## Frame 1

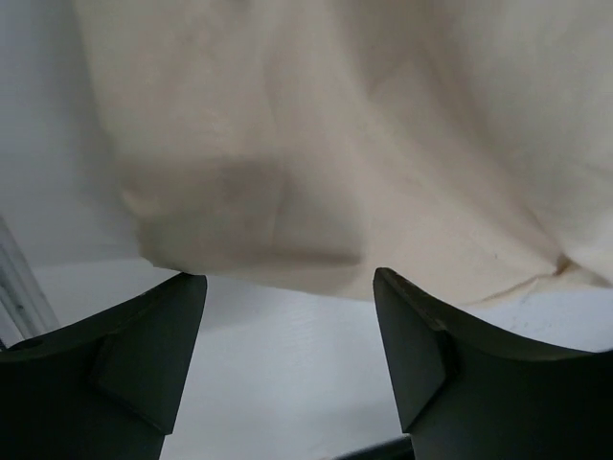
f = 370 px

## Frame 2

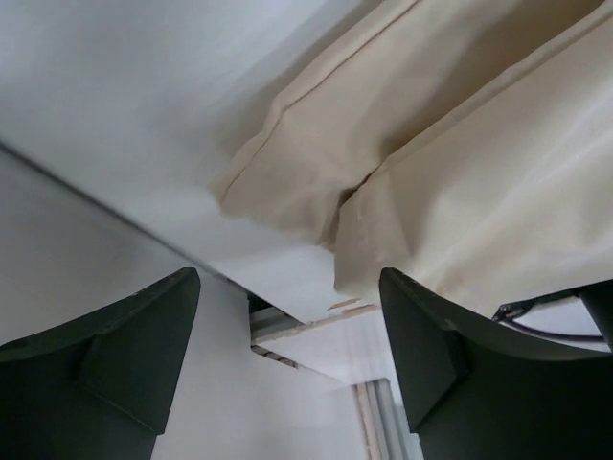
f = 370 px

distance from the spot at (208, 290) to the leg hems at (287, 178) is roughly 18.0 centimeters
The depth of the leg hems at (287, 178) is 16.0 centimeters.
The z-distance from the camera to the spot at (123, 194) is 16.0 centimeters.
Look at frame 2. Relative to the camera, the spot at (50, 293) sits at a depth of 19.0 centimeters.
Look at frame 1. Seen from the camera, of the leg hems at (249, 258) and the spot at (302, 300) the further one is the spot at (302, 300).
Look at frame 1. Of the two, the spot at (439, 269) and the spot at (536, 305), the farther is the spot at (536, 305).
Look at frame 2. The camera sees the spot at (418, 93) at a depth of 13.6 centimeters.
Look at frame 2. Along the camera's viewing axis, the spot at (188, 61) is 11.5 centimeters out.
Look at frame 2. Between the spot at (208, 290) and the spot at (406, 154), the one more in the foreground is the spot at (406, 154).
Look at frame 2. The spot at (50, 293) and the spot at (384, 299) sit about 16.8 centimeters from each other.
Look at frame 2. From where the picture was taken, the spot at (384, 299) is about 14.4 centimeters away.
